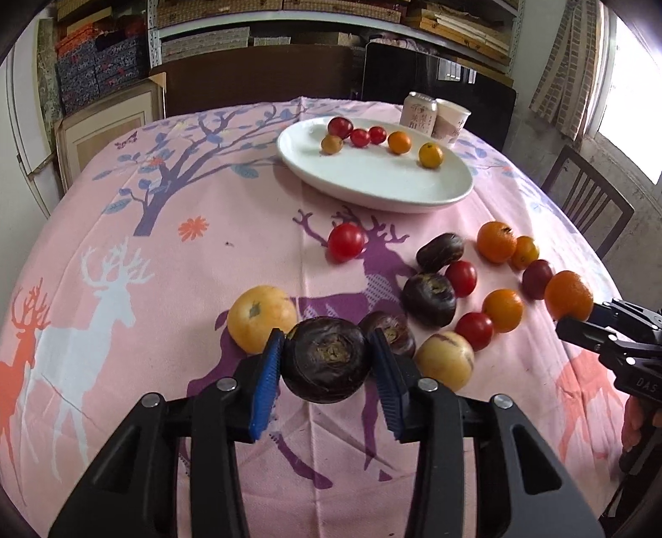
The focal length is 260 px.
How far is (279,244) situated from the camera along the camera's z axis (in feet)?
0.718

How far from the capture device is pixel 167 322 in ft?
0.527

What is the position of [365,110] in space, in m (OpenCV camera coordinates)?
(0.079, -0.364, 0.511)

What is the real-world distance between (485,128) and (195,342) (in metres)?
1.618

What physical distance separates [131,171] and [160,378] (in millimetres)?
334

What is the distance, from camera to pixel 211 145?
34.2 cm

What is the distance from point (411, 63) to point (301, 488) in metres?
2.919

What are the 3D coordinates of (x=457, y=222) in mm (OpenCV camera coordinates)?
(146, -53, 271)

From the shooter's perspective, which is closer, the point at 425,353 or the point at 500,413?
the point at 500,413

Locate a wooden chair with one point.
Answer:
(591, 201)

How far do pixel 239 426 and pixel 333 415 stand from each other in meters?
0.091

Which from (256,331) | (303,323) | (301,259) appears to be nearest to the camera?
(303,323)

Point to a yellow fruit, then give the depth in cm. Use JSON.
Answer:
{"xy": [262, 318], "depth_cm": 14.3}

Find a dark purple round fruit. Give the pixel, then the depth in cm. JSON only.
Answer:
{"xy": [325, 359], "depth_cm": 10.3}

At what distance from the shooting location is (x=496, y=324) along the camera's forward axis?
0.169 metres

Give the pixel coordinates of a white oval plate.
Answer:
(372, 193)

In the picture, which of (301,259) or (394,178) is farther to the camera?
(394,178)

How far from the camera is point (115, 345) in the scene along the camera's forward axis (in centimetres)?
13.9

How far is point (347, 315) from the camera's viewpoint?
7.24 inches

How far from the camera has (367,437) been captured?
5.10 inches

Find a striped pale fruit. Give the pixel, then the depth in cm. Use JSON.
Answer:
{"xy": [444, 360], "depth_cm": 13.7}

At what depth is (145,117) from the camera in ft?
2.420
